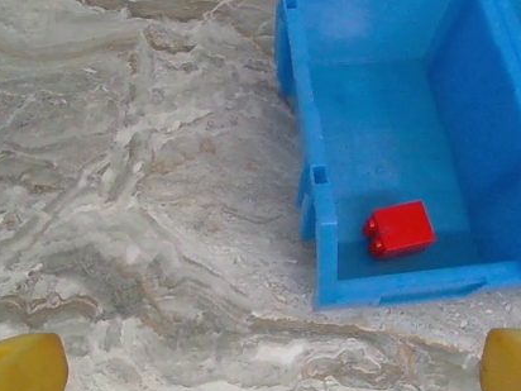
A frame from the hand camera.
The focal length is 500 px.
(1) Which sideways direction should the gripper take to stay clear of the blue tray at column 473, row 86?
Solution: left
(2) Looking at this image, would you say the red lego at column 397, row 229 sits more than 40 cm from the gripper's fingertips in a direct line? Answer yes or no.
Solution: no
(3) Would the fingertips stop short of being level with the blue tray at column 473, row 86 if the gripper moved 52 cm the way it points? Answer yes or no.
Solution: no
